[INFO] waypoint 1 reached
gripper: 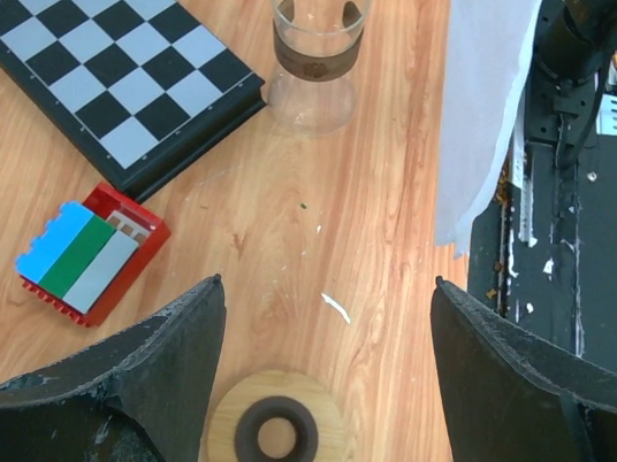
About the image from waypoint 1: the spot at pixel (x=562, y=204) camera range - 46.0 cm
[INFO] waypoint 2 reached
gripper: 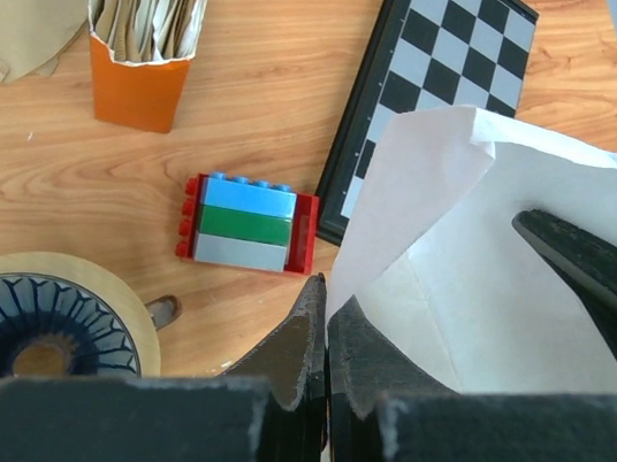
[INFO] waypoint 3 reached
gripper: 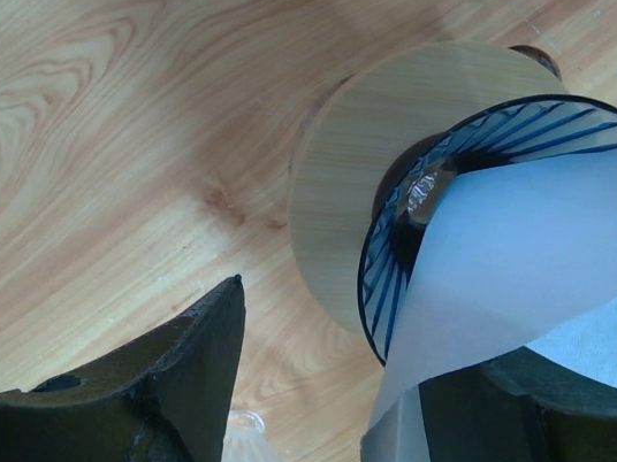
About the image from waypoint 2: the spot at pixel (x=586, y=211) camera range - 12.1 cm
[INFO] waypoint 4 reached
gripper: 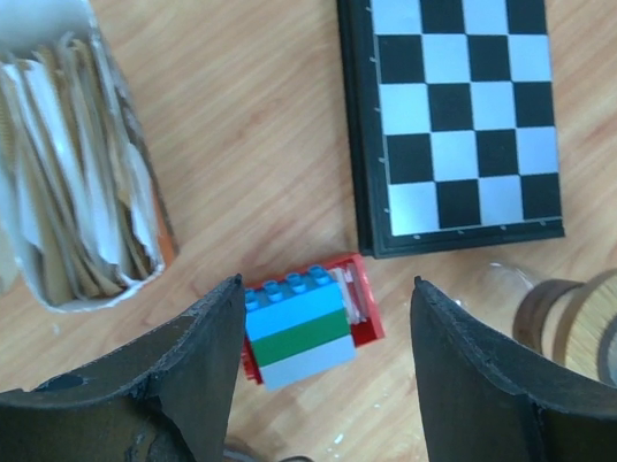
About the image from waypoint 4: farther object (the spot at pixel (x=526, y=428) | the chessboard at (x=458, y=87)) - the chessboard at (x=458, y=87)
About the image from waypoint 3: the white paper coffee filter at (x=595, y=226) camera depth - 10.4 cm
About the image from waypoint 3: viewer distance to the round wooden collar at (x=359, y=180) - 17.2 cm
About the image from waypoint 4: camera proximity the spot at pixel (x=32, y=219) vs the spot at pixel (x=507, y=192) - the spot at pixel (x=32, y=219)
